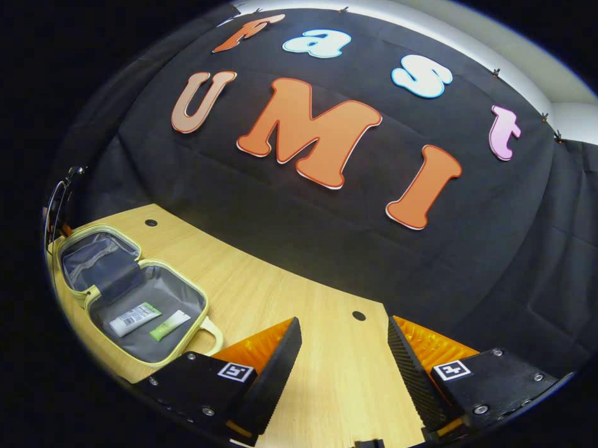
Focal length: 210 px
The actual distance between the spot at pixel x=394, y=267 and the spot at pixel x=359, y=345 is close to 0.329 m.
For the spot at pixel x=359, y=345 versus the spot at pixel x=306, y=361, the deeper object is the spot at pixel x=359, y=345.
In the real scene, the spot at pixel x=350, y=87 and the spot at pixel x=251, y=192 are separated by 0.488 m, point to point.
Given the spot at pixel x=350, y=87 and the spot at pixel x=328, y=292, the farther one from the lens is the spot at pixel x=328, y=292.
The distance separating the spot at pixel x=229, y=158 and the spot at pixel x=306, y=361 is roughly 0.689 m.
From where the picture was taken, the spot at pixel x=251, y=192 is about 0.644 m away.
